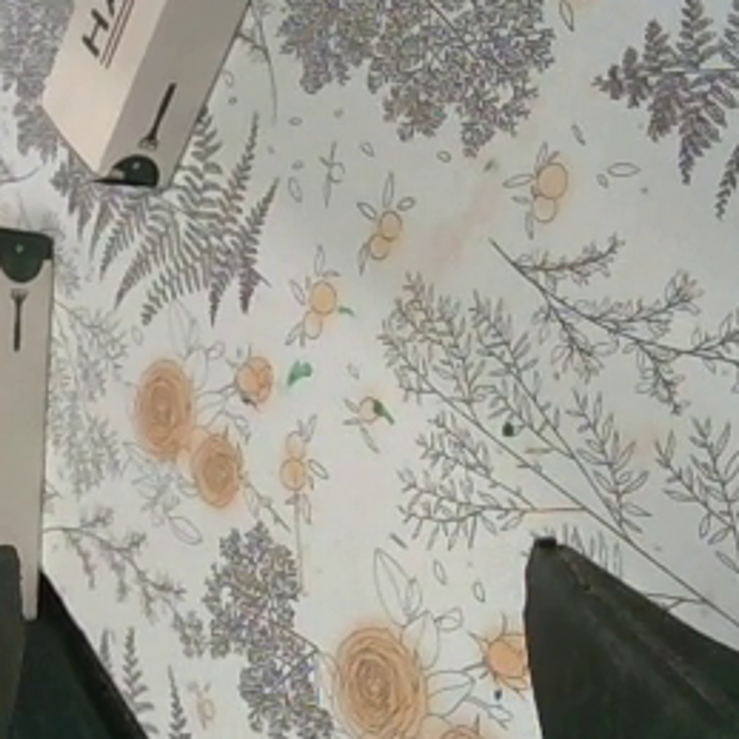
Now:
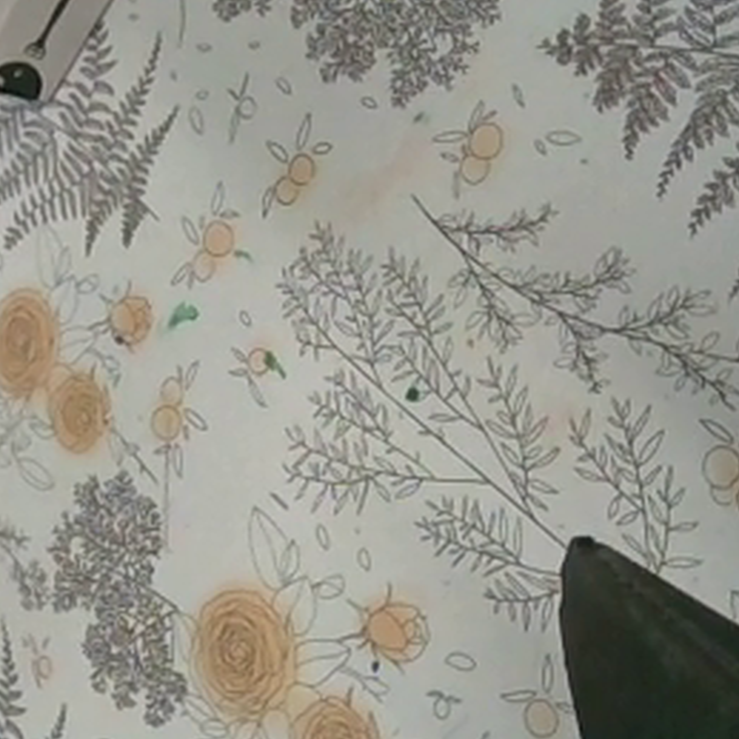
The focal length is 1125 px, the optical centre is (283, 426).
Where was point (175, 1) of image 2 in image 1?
[266, 81]
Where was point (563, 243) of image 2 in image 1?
[633, 272]
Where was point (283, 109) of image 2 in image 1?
[369, 171]
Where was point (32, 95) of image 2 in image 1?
[152, 183]
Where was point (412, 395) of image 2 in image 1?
[507, 430]
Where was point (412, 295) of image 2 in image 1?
[499, 335]
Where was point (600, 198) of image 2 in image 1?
[663, 224]
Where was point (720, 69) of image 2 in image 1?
out of view
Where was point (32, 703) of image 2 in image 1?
out of view
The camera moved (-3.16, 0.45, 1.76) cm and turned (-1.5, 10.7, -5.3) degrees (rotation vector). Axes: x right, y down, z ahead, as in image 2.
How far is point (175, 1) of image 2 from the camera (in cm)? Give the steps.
Match in image 1: (266, 81)
Lens distortion: small
Corrected for the turn = (266, 81) rotated by (1.5, -10.7, 5.3) degrees = (87, 32)
Parallax in x = 87 − 175 = -88 px
Pixels from centre = 87 − 283 = -196 px
Depth = (focal length × move right − pixels from centre × move ahead) ÷ parallax = (1125 × (-3.16) − (-196) × 1.76) ÷ (-88) = (-3555 − (-344.96)) ÷ (-88) = -3210.04 ÷ (-88) = 36.5 cm
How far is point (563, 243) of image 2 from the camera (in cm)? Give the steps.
Match in image 1: (633, 272)
Lens distortion: small
Corrected for the turn = (633, 272) rotated by (1.5, -10.7, 5.3) degrees = (427, 271)
Parallax in x = 427 − 563 = -136 px
Pixels from centre = 427 − 283 = 144 px
Depth = (focal length × move right − pixels from centre × move ahead) ÷ parallax = (1125 × (-3.16) − 144 × 1.76) ÷ (-136) = (-3555 − 253.44) ÷ (-136) = -3808.44 ÷ (-136) = 28.0 cm
